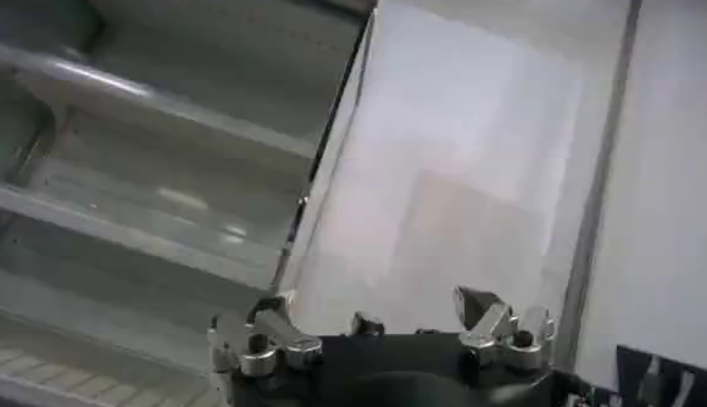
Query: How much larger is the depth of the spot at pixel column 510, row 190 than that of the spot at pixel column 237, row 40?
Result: 31 centimetres
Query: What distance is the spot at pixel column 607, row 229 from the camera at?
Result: 167 centimetres
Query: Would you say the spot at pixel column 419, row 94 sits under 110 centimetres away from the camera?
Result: nope
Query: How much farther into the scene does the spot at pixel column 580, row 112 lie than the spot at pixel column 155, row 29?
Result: 31 centimetres
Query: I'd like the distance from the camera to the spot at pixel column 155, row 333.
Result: 124 centimetres
